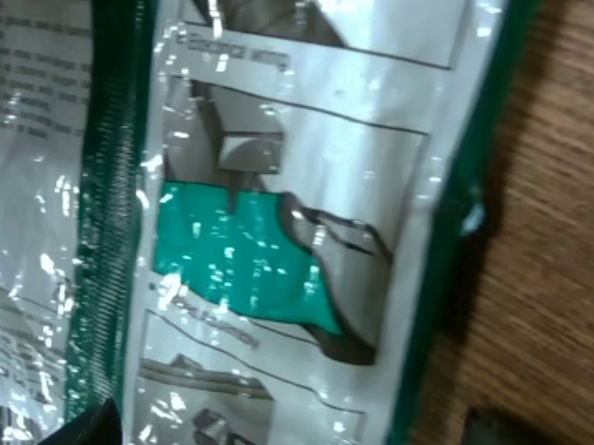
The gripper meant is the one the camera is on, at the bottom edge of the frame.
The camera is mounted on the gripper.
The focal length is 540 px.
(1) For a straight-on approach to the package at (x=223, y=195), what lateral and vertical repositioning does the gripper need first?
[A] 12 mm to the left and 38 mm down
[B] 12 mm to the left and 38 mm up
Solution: B
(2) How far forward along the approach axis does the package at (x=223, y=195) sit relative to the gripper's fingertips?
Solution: 18 mm
